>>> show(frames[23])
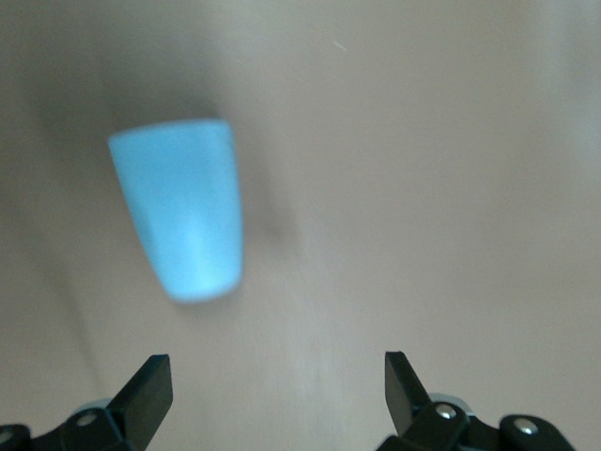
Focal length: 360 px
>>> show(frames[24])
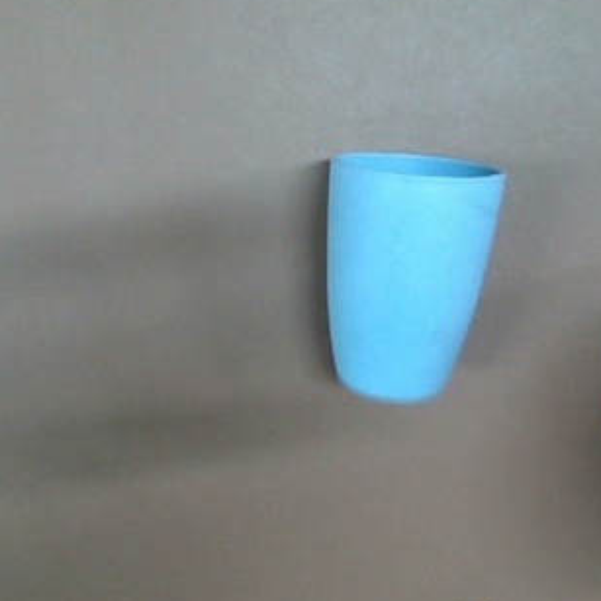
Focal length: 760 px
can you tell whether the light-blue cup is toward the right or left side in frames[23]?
left

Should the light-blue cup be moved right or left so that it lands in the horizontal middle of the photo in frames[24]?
left

